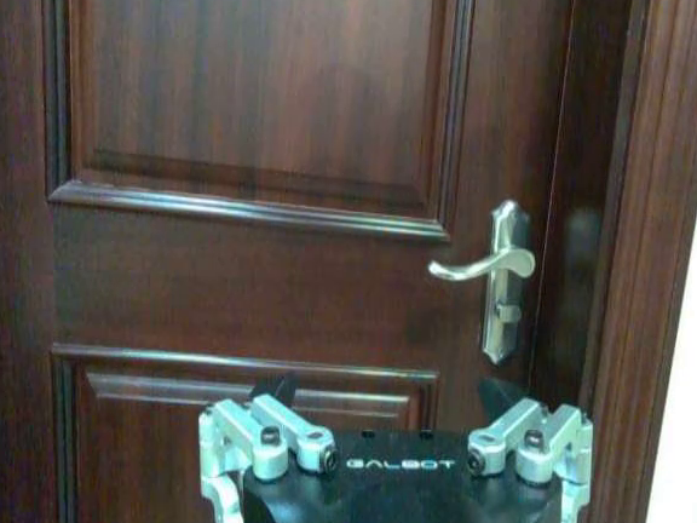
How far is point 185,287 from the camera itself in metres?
0.394

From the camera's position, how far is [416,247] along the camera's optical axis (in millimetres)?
393

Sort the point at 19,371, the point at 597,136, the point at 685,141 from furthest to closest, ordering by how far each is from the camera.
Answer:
the point at 19,371 → the point at 597,136 → the point at 685,141

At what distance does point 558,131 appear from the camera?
0.378 metres

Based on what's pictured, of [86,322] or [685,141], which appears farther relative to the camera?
[86,322]

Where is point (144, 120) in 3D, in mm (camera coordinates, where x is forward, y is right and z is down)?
(373, -189, -98)

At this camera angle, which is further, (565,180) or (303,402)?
(303,402)

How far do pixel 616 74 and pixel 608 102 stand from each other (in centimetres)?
1.7

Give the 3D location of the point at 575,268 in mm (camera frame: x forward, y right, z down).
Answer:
(345, 204, 5)

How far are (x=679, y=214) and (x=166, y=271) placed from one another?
444 millimetres

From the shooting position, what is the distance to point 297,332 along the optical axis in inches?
15.83

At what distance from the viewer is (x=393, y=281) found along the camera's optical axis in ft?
1.302

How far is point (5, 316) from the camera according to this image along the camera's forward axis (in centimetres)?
39.3

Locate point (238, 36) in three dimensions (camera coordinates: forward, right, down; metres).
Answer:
(0.366, -0.101, -0.155)

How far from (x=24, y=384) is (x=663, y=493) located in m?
0.620

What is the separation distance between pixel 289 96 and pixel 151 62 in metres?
0.126

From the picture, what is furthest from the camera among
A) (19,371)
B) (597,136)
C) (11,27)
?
(19,371)

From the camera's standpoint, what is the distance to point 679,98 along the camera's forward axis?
0.281m

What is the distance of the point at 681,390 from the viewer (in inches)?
13.49

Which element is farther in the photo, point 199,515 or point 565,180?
point 199,515

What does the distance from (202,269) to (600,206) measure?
1.191 feet

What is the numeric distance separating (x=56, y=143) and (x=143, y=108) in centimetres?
8.2

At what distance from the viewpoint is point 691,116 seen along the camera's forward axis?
28.0cm
